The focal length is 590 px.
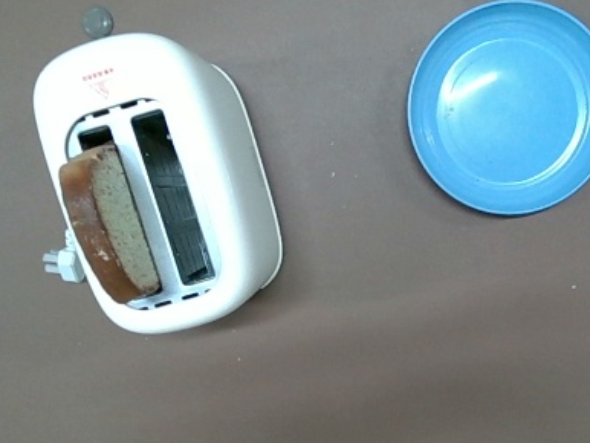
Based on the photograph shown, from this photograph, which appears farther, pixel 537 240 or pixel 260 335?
pixel 260 335

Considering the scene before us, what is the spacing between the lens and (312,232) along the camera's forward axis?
602mm

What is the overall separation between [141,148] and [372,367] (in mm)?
318

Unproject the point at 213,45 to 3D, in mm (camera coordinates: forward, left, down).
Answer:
(600, 78, -170)

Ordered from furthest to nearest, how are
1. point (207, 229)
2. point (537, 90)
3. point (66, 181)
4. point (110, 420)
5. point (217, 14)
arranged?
point (110, 420), point (217, 14), point (537, 90), point (207, 229), point (66, 181)

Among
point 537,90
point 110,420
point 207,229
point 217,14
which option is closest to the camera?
point 207,229

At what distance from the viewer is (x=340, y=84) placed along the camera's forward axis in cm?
58.8

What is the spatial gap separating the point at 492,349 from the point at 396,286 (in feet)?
0.395

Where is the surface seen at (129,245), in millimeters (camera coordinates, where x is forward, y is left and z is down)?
(418, 112, 17)

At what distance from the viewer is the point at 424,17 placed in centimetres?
57.5

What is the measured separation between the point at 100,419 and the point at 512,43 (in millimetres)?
571

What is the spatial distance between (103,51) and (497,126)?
1.163 ft

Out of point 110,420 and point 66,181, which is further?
point 110,420

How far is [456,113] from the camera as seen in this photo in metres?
0.570

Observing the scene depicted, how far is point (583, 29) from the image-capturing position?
535 mm

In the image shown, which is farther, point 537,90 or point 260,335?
point 260,335

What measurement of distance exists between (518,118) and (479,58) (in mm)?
69

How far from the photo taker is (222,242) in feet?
1.465

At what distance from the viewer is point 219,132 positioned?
1.506 ft

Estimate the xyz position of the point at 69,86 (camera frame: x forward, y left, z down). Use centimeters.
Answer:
(45.0, 16.0, -9.6)

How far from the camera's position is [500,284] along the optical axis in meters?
0.583

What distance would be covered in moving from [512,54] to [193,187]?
1.089 ft

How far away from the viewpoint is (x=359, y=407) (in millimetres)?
609
